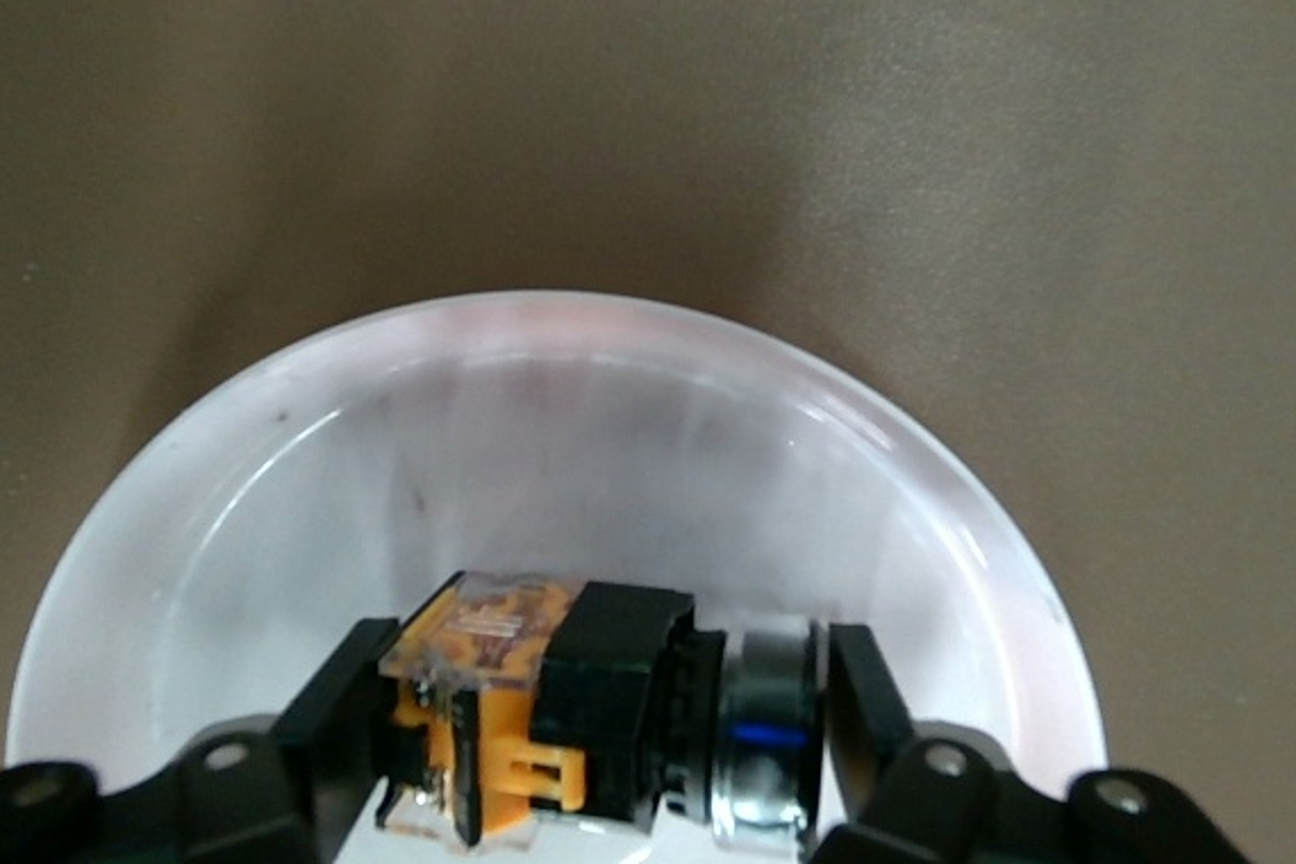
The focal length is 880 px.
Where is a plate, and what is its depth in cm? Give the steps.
Location: (612, 437)
Endpoints: (74, 539), (1027, 544)
Size in pixels = sqrt((1027 - 74)^2 + (544 - 539)^2) = 953 px
True size: about 16.1 cm
Distance = focal length * true size / size in pixels = 880 * 16.1 / 953 = 14.9 cm
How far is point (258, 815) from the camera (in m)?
0.100
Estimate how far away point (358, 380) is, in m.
0.147
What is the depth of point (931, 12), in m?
0.144
